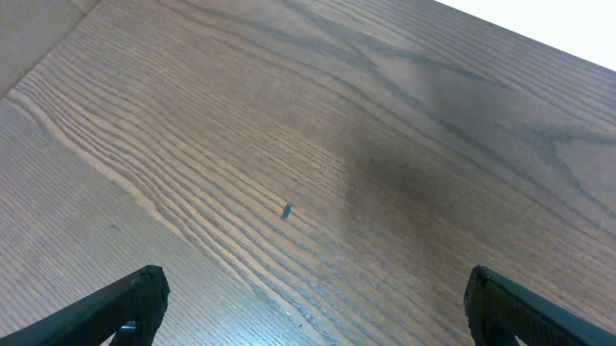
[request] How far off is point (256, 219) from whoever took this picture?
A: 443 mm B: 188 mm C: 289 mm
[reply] C
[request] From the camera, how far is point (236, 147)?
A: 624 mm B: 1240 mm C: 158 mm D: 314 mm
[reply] D
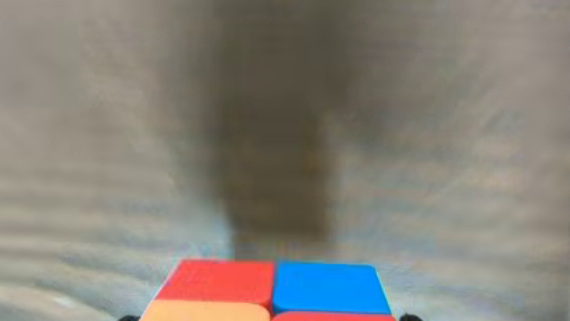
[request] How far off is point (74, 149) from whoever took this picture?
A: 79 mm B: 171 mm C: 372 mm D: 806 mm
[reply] B
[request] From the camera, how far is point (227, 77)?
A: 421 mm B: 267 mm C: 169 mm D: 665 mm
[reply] C
